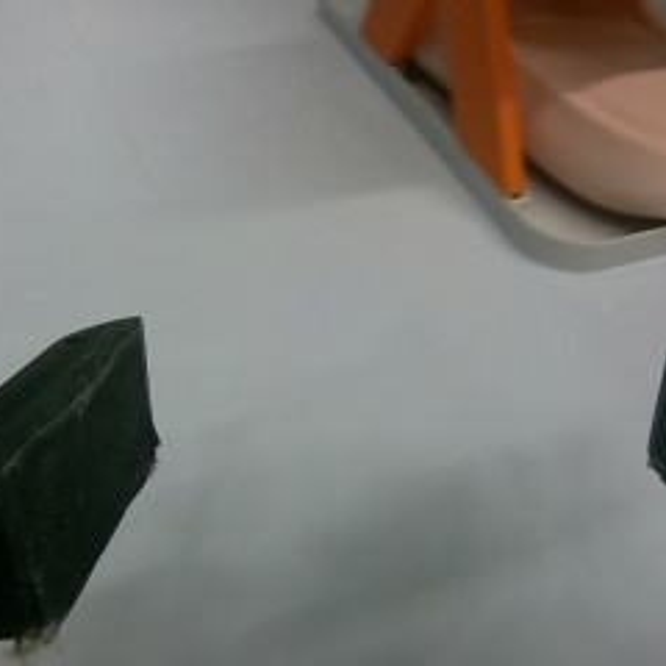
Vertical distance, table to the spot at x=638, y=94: 38mm
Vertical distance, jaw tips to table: 44mm
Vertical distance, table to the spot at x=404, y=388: 0mm
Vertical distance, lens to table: 133mm
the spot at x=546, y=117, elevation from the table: 29mm
